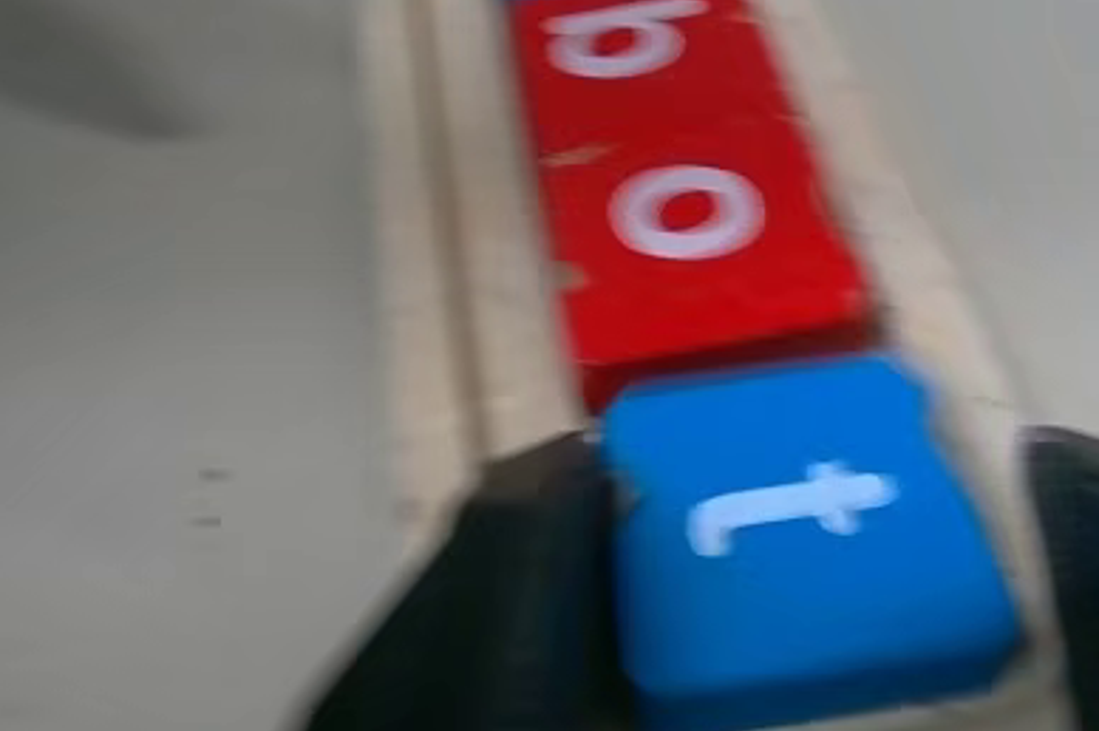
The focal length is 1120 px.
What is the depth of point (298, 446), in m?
0.113
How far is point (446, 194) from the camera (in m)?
0.132
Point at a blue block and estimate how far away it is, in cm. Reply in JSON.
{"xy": [811, 576], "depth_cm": 9.2}
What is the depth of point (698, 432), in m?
0.103
